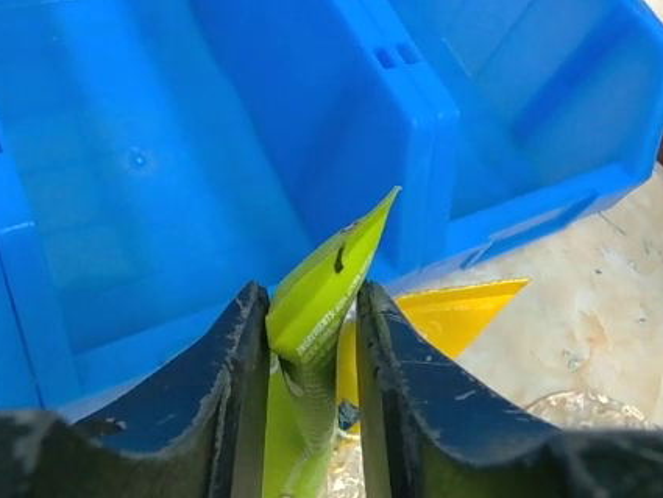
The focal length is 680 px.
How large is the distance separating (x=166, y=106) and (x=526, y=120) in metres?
0.205

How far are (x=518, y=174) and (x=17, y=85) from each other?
277 mm

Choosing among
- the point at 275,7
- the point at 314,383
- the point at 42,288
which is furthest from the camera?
the point at 275,7

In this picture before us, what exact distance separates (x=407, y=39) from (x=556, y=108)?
0.479ft

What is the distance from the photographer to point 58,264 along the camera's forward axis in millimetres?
288

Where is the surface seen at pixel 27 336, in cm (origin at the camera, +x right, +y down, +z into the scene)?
(-8.8, 2.5, 19.3)

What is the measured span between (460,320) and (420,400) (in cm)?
9.3

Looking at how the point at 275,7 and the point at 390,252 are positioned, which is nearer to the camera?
the point at 390,252

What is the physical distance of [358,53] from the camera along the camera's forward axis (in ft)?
0.832

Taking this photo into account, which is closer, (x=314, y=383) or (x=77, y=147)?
(x=314, y=383)

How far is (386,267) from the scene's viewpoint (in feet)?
0.892

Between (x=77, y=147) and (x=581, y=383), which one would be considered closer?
(x=77, y=147)

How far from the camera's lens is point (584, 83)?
35.1 centimetres

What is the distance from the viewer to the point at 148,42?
358 mm

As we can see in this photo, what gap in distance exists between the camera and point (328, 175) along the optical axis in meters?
0.300

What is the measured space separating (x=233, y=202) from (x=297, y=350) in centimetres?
20.7

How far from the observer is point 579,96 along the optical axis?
356 mm

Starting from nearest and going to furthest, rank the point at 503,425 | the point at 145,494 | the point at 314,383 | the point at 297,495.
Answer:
the point at 145,494
the point at 503,425
the point at 314,383
the point at 297,495

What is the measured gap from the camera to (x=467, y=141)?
0.397m

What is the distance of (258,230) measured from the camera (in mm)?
327

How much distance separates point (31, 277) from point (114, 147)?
152 millimetres

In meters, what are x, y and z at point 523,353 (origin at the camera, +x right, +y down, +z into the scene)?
(0.096, 0.052, 0.344)

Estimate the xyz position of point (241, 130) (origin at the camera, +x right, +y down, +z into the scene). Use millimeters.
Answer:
(-48, -62, 350)
